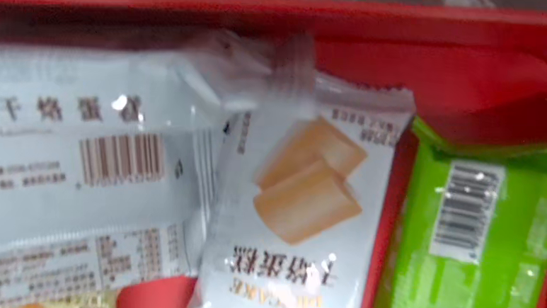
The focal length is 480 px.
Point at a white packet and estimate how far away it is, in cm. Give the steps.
Location: (303, 168)
Endpoints: (217, 199), (375, 237)
Apparent span = sqrt((375 - 217)^2 + (237 - 199)^2) = 163 px
Actual span ≈ 4.6 cm
Distance = focal length * actual span / apparent span = 480 * 4.6 / 163 = 13.5 cm
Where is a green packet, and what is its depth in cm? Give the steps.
Location: (487, 200)
Endpoints: (394, 240), (542, 283)
Apparent span = sqrt((542 - 394)^2 + (283 - 240)^2) = 154 px
Actual span ≈ 4.4 cm
Distance = focal length * actual span / apparent span = 480 * 4.4 / 154 = 13.7 cm
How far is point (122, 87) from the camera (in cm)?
9.2
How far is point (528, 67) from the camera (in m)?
0.14
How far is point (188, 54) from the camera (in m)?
0.09
